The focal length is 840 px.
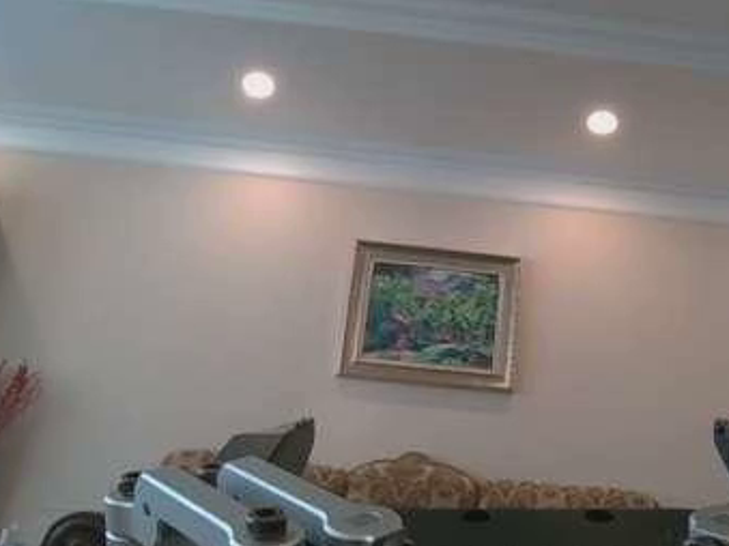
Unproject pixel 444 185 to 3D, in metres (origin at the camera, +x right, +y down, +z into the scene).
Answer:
(0.402, -0.436, 4.166)

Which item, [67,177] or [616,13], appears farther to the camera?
[67,177]

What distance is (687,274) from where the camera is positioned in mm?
3976

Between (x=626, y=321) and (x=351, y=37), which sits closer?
(x=351, y=37)

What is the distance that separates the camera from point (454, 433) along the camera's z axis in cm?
377.3

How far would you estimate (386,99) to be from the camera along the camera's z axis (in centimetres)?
378.1

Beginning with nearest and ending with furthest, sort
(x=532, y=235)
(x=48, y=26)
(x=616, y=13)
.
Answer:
1. (x=616, y=13)
2. (x=48, y=26)
3. (x=532, y=235)

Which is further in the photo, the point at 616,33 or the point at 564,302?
the point at 564,302

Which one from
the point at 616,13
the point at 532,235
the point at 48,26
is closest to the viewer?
the point at 616,13

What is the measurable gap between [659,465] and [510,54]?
6.345ft

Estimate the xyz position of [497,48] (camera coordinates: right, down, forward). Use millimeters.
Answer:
(532, -898, 3283)

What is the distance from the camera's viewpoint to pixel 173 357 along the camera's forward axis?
393.5 cm

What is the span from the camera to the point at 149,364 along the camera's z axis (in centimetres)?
392.7

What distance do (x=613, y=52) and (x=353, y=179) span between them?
1.485 meters

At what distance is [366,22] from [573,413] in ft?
6.372

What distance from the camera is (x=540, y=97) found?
11.791 ft

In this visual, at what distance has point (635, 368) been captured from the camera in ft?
12.579

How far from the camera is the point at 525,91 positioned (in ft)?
11.662

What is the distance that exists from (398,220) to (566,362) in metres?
1.057

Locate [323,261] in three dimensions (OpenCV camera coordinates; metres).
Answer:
(-0.183, -0.061, 4.068)

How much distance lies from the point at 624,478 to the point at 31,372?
105.11 inches

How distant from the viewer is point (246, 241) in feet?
13.483

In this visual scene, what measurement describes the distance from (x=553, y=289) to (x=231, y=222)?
158.0 cm
